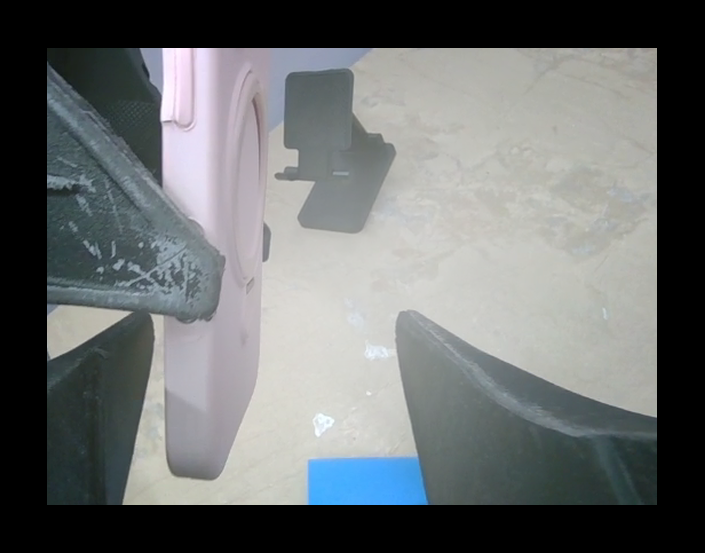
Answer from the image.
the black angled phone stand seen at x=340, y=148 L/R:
right
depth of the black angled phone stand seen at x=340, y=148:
430 millimeters
